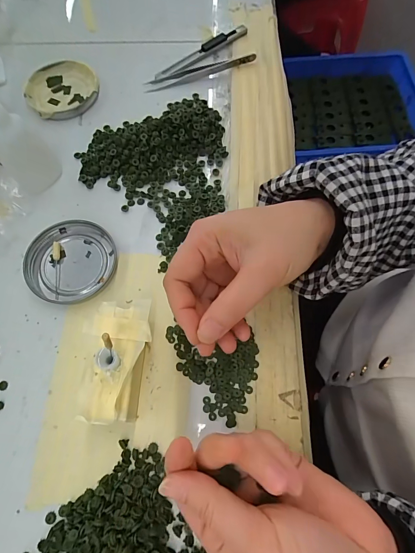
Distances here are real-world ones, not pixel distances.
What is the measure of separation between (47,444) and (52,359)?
0.206 ft

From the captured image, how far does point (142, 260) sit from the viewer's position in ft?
0.92

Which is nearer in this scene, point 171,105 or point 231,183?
point 231,183

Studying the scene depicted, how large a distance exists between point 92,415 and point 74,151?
0.27m

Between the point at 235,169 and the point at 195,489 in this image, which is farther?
the point at 235,169

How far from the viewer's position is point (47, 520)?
198 millimetres

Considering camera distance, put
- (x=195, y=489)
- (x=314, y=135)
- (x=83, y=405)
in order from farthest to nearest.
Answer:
1. (x=314, y=135)
2. (x=83, y=405)
3. (x=195, y=489)

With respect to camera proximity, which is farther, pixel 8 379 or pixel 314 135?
pixel 314 135

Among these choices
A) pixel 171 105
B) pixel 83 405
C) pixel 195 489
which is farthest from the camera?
pixel 171 105

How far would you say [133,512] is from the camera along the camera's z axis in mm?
193

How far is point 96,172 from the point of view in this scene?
31.2 cm

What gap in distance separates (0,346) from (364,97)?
45.47 inches

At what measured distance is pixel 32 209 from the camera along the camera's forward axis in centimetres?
30.0

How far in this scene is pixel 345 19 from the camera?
1131 millimetres

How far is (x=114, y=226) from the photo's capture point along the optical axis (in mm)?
293

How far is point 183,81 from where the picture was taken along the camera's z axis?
0.37m

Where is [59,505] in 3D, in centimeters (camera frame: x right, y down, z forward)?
(-10.4, 16.1, 20.4)

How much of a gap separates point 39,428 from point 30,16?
513 mm

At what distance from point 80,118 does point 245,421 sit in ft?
1.15

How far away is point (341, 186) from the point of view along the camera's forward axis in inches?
8.00

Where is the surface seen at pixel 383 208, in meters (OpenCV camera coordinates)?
(0.127, -0.048, 0.236)

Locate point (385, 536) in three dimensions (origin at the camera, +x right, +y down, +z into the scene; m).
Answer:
(0.087, 0.128, 0.149)

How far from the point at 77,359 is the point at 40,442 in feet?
0.21
